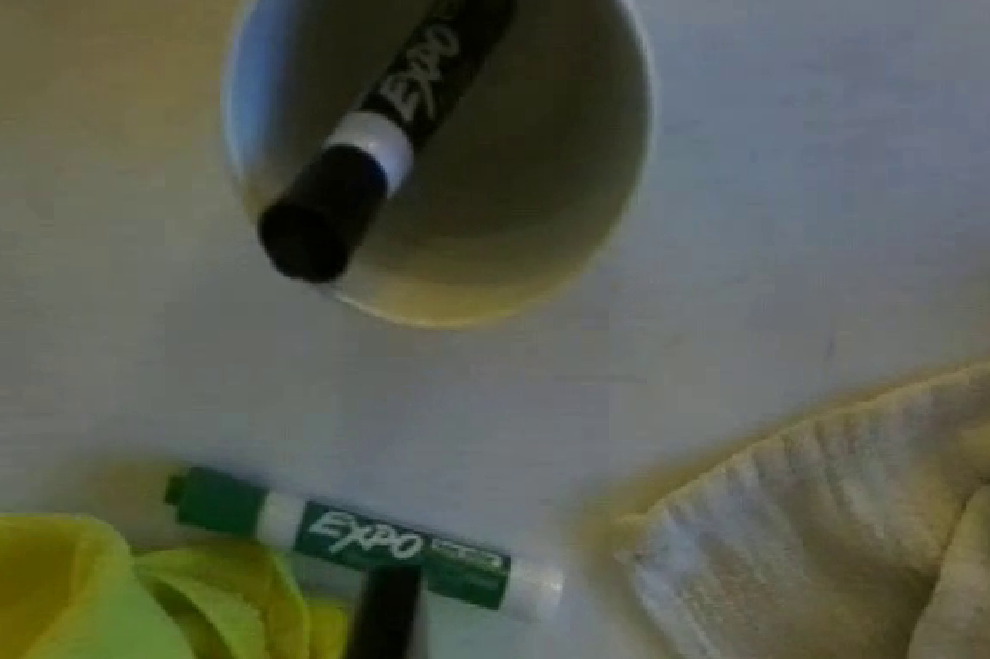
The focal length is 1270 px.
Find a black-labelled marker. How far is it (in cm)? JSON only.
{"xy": [312, 224], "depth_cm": 22.9}
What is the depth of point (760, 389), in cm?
36.8
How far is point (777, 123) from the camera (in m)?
0.336
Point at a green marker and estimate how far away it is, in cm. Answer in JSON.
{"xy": [221, 502], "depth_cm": 37.4}
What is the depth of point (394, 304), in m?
0.252
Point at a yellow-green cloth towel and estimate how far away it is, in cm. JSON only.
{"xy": [66, 640], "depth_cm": 32.8}
